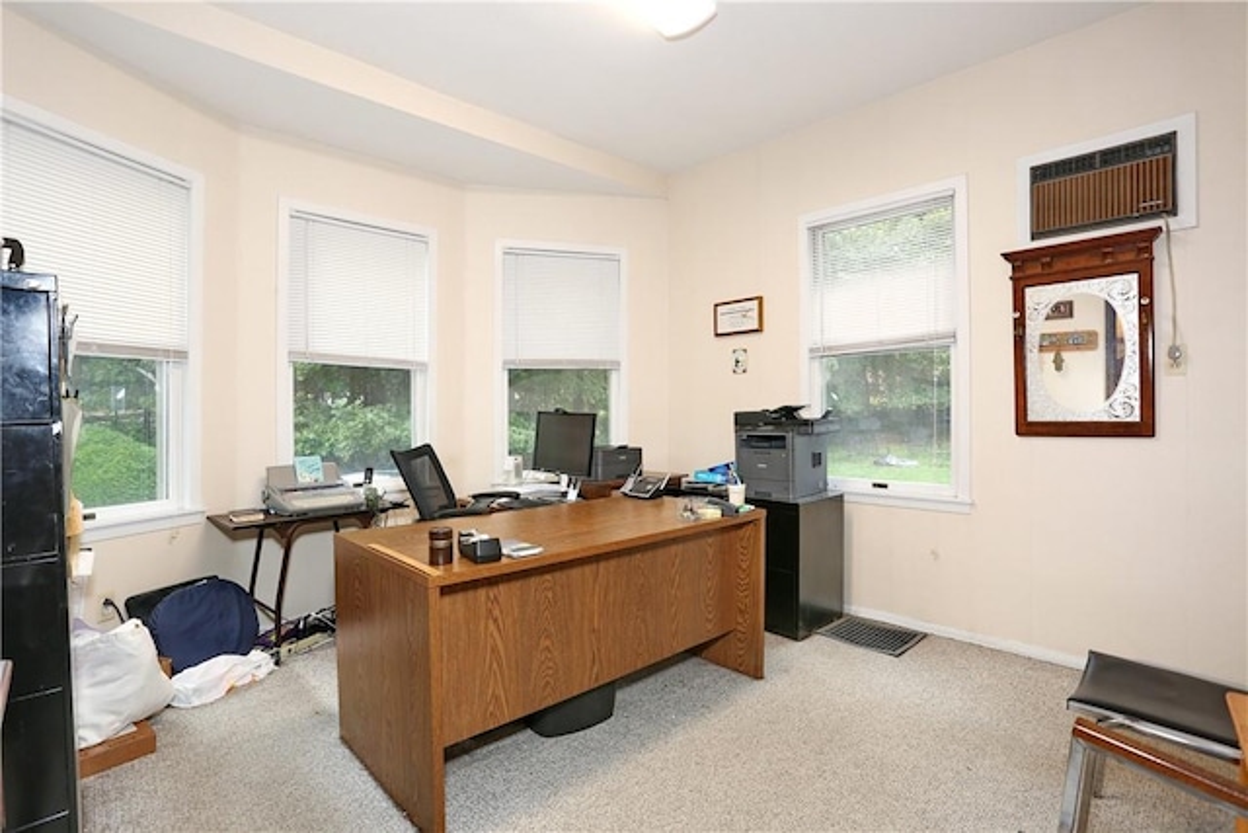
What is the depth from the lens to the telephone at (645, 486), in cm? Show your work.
Edges: (620, 492), (670, 476)
Actual size across the view: about 27.7 cm
Apparent size = sqrt((670 - 620)^2 + (492 - 476)^2) = 52 px
Focal length: about 610 px
Distance from the camera = focal length * actual size / apparent size = 610 * 27.7 / 52 = 324.9 cm
